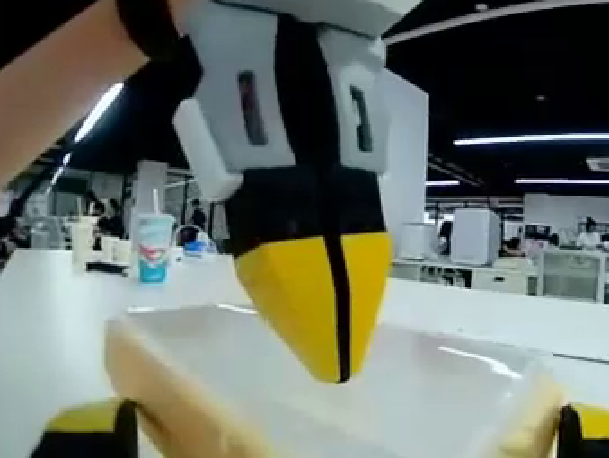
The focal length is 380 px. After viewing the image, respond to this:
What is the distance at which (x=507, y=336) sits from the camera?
1.600ft

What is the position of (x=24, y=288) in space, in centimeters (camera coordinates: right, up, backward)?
(-54.5, -10.5, -57.6)

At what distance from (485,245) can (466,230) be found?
7.45 inches

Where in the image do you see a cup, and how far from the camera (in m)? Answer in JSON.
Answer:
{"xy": [157, 245], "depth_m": 0.830}

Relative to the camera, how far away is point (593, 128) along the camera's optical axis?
358.3 cm

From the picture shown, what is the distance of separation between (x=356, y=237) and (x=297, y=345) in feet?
0.120

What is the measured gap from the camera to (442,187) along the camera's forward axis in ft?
17.316

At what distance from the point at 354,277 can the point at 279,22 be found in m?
0.089

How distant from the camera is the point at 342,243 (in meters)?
0.110

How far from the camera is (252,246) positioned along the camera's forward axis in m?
0.103

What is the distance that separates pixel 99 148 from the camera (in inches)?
202.78

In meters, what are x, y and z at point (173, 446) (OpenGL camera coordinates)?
(-0.043, -0.067, -0.100)

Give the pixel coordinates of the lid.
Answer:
(441, 392)

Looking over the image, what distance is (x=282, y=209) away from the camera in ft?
0.341

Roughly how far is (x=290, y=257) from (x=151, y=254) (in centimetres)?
79.8

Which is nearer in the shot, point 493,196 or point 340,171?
point 340,171

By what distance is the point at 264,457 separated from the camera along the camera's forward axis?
2.96 inches

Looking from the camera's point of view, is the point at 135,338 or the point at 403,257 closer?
the point at 135,338

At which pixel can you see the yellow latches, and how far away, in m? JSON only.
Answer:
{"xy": [180, 428], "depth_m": 0.098}

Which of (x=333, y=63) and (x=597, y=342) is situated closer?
(x=333, y=63)
